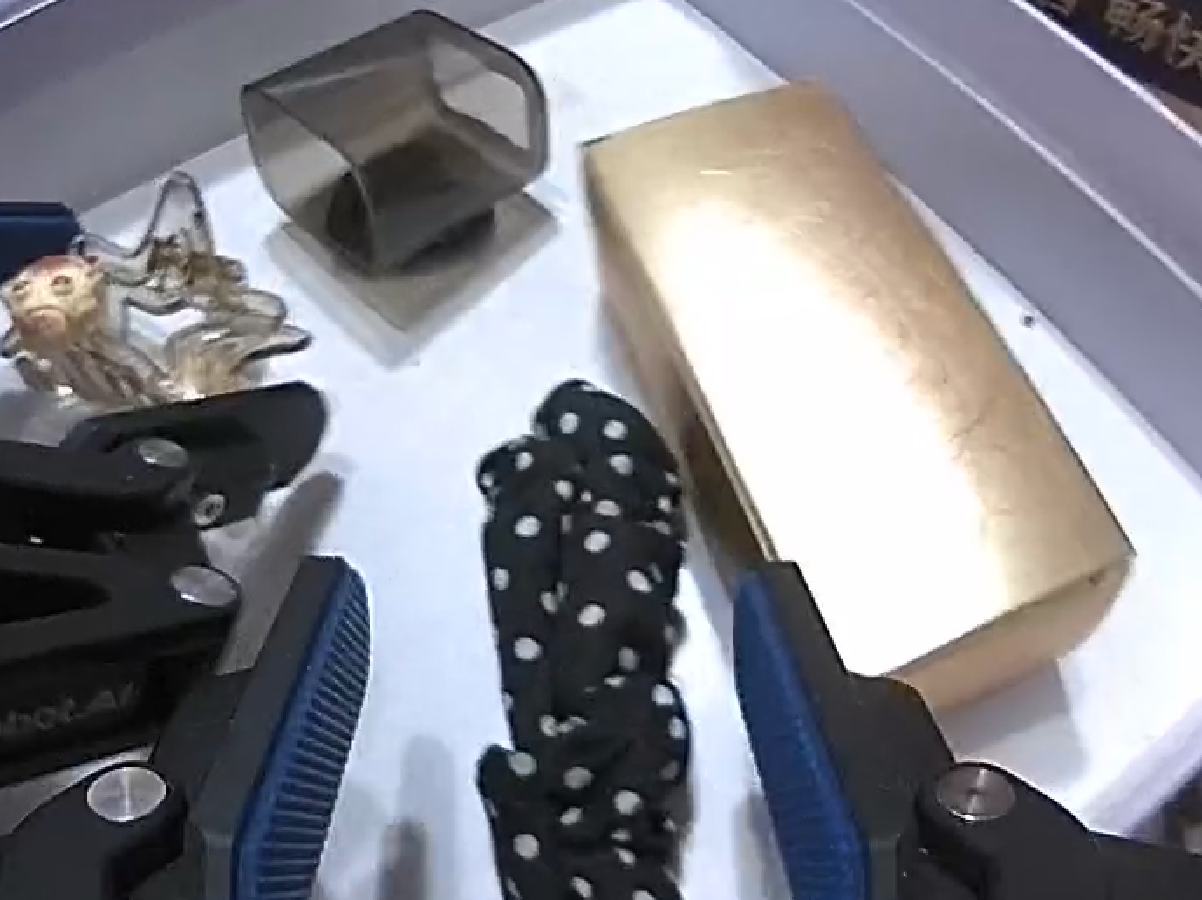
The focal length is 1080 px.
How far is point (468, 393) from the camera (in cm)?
19.4
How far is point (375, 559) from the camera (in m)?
0.17
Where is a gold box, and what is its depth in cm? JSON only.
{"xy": [836, 351], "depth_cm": 14.5}
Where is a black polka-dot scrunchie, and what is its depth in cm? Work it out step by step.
Location: (592, 700)
Opposite edges: (506, 721), (688, 717)
Apparent size = sqrt((688 - 506)^2 + (721 - 717)^2) = 182 px
Real size ≈ 2.3 cm
Distance = focal length * real size / apparent size = 1080 * 2.3 / 182 = 13.6 cm
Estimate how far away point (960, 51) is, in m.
0.18
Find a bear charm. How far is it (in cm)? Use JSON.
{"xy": [129, 325], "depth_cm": 18.0}
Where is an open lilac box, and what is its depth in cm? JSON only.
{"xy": [1185, 142], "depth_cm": 14.3}
